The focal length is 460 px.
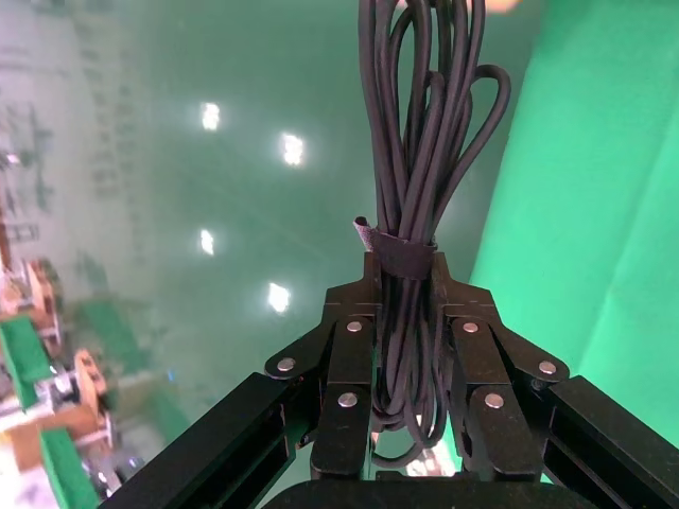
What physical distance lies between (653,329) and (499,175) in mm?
166

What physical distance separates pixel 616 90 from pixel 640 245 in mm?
110

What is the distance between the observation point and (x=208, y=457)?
0.277ft

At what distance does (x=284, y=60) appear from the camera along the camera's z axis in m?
0.557

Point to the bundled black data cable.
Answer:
(419, 191)

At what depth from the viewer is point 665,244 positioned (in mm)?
297

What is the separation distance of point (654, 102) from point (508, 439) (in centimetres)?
30.4

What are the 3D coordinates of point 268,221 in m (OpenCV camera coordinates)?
(-0.096, -0.046, 0.654)

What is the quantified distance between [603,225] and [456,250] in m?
0.133

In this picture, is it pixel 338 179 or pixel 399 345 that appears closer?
pixel 399 345

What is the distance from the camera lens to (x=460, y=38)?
0.128 meters

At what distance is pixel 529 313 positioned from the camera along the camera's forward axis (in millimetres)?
382

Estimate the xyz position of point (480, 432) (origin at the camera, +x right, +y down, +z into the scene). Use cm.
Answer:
(2.7, 3.4, 8.6)

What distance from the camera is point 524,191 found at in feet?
1.201

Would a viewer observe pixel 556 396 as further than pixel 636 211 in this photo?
No

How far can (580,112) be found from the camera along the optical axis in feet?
1.061

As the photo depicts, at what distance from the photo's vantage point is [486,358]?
105mm

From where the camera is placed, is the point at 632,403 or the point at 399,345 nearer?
the point at 399,345
